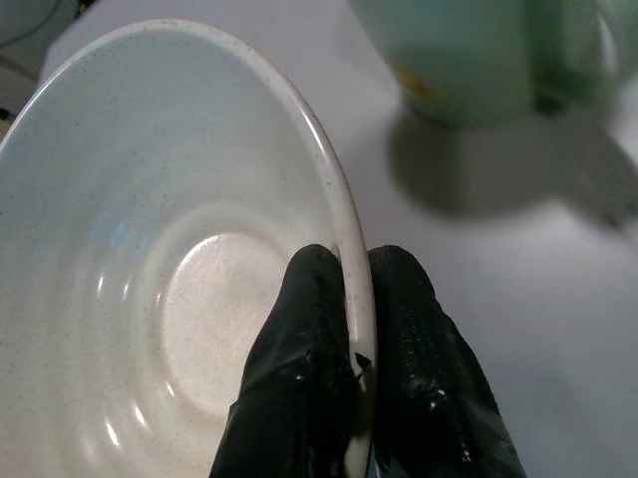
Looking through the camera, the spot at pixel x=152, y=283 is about 16.1 cm away.
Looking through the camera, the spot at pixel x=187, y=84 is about 12.3 cm away.
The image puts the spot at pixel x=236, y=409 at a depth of 6.2 cm.
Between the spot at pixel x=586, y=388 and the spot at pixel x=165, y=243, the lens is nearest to the spot at pixel x=586, y=388.
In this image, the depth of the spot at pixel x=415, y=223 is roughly 17.2 cm.
